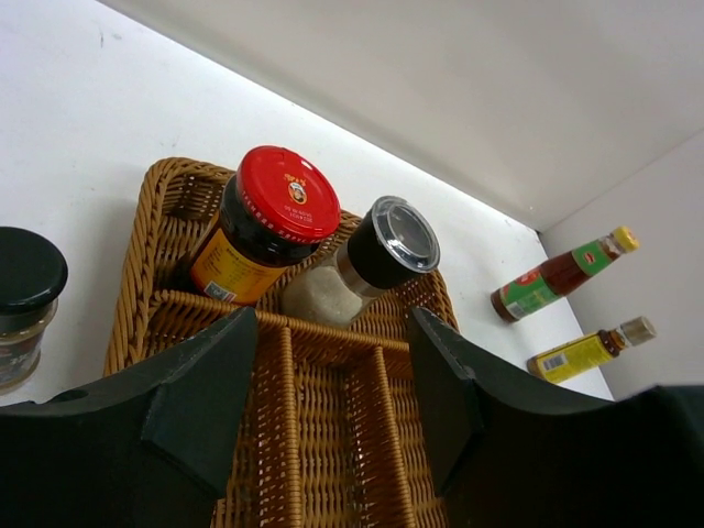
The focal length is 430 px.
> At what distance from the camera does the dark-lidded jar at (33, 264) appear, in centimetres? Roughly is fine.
~18 centimetres.
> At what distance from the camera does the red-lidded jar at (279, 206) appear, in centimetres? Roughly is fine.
~23 centimetres.
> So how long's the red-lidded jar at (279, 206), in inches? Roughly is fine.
~4 inches.
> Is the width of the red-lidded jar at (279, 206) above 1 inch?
Yes.
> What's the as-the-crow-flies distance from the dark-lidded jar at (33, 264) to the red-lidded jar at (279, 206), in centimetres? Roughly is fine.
~11 centimetres.
